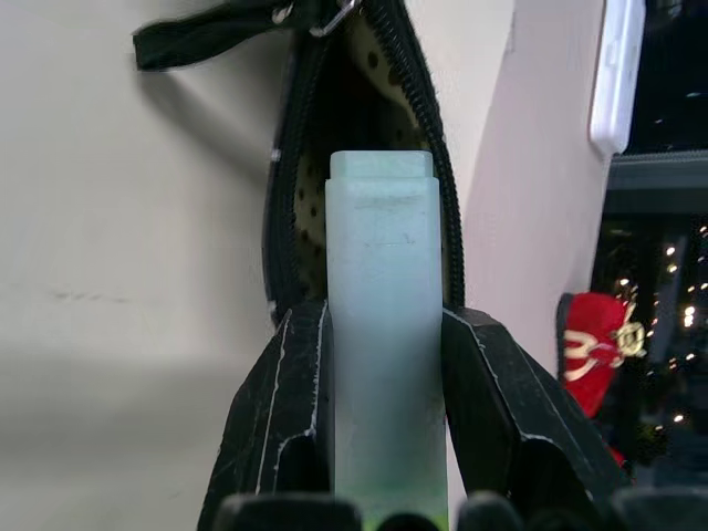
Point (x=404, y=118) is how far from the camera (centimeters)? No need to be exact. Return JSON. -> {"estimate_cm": 11}
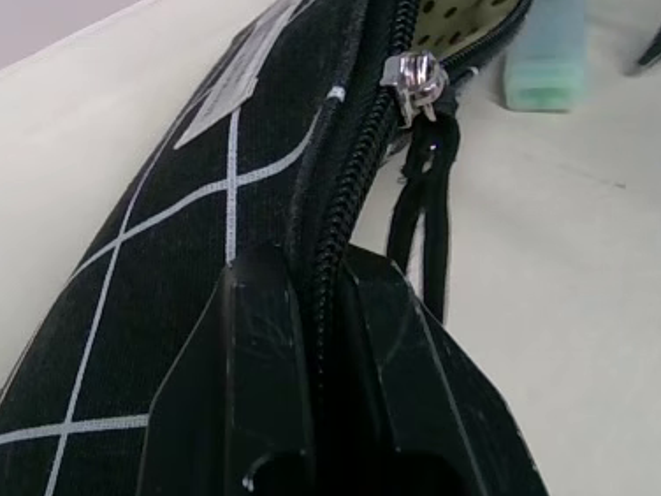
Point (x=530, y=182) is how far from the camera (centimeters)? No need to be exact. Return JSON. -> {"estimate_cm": 22}
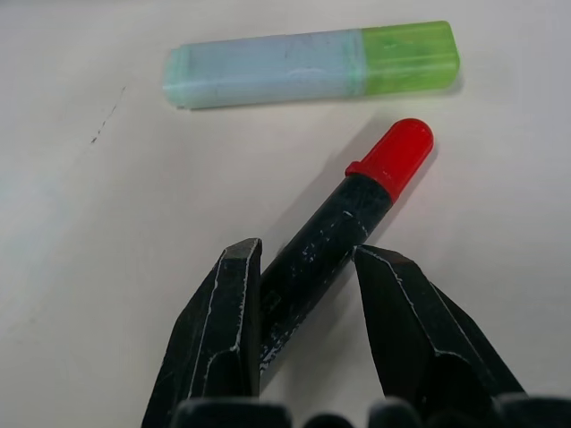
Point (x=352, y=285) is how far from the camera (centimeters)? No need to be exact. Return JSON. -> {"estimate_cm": 12}
